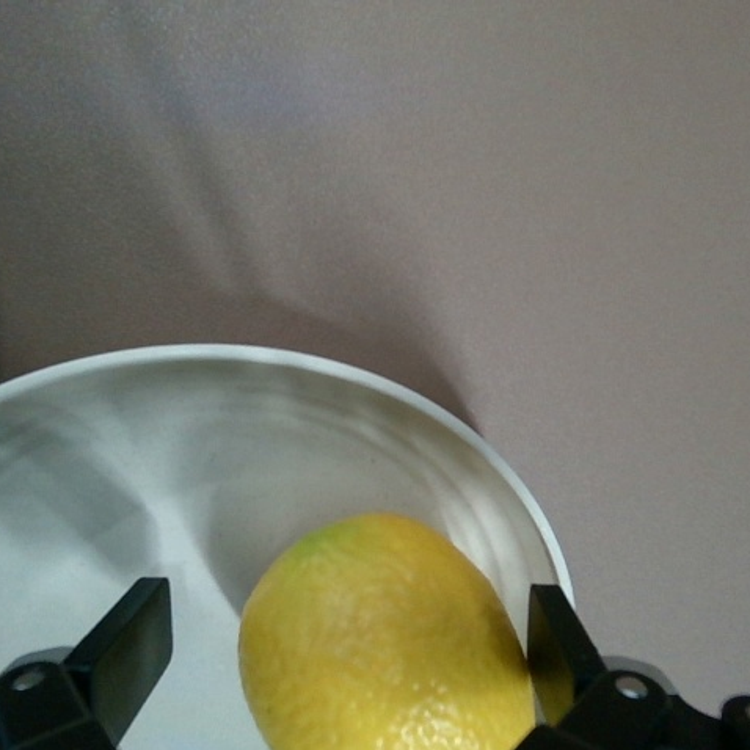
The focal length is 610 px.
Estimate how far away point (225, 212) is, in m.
0.143
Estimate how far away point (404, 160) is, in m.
0.149
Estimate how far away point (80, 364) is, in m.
0.118
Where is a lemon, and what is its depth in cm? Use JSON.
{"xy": [385, 644], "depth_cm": 12.2}
